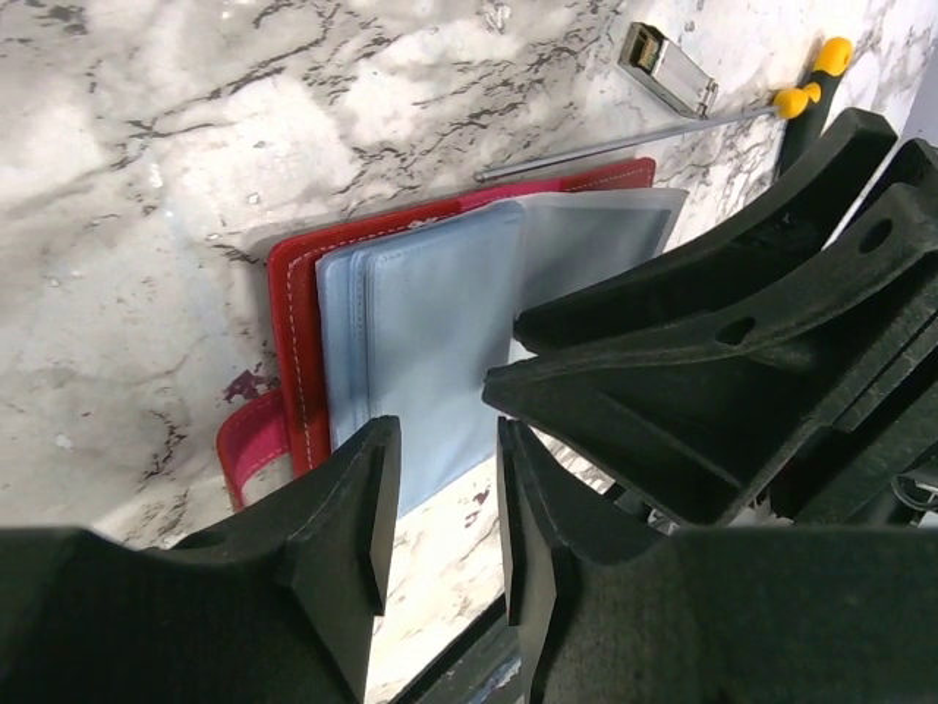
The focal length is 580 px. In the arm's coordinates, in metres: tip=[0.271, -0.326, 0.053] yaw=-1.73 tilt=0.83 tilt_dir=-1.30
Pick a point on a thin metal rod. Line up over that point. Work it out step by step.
Thin metal rod: at (648, 137)
Spot straight below the gripper: (390, 392)
Error right in the picture ≈ 0.136 m
Error up in the picture ≈ 0.050 m
Picture right, in the arm's axes = (cos(yaw), sin(yaw)) = (cos(-1.73), sin(-1.73)) = (-0.159, -0.987)
Picture up, in the arm's axes = (-sin(yaw), cos(yaw)) = (0.987, -0.159)
Move = error right · picture right + error up · picture up = 0.136 · (-0.159, -0.987) + 0.050 · (0.987, -0.159) = (0.028, -0.142) m
New position = tip + move = (0.271, -0.326) + (0.028, -0.142) = (0.299, -0.468) m
Distance to move = √(0.028² + (-0.142)²) = 0.145 m
Lined up already (within 0.02 m)? 0.145 ≥ 0.02, so no
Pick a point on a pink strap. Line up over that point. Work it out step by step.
Pink strap: at (255, 440)
Spot straight below the gripper: (390, 392)
Error right in the picture ≈ -0.037 m
Error up in the picture ≈ -0.002 m
Picture right, in the arm's axes = (cos(yaw), sin(yaw)) = (cos(-1.73), sin(-1.73)) = (-0.159, -0.987)
Picture up, in the arm's axes = (-sin(yaw), cos(yaw)) = (0.987, -0.159)
Move = error right · picture right + error up · picture up = -0.037 · (-0.159, -0.987) + (-0.002) · (0.987, -0.159) = (0.004, 0.037) m
New position = tip + move = (0.271, -0.326) + (0.004, 0.037) = (0.275, -0.289) m
Distance to move = √(0.004² + 0.037²) = 0.037 m
Lined up already (within 0.02 m)? 0.037 ≥ 0.02, so no
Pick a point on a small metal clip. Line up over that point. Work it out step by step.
Small metal clip: at (667, 66)
Spot straight below the gripper: (390, 392)
Error right in the picture ≈ 0.126 m
Error up in the picture ≈ 0.076 m
Picture right, in the arm's axes = (cos(yaw), sin(yaw)) = (cos(-1.73), sin(-1.73)) = (-0.159, -0.987)
Picture up, in the arm's axes = (-sin(yaw), cos(yaw)) = (0.987, -0.159)
Move = error right · picture right + error up · picture up = 0.126 · (-0.159, -0.987) + 0.076 · (0.987, -0.159) = (0.055, -0.136) m
New position = tip + move = (0.271, -0.326) + (0.055, -0.136) = (0.326, -0.462) m
Distance to move = √(0.055² + (-0.136)²) = 0.147 m
Lined up already (within 0.02 m)? 0.147 ≥ 0.02, so no
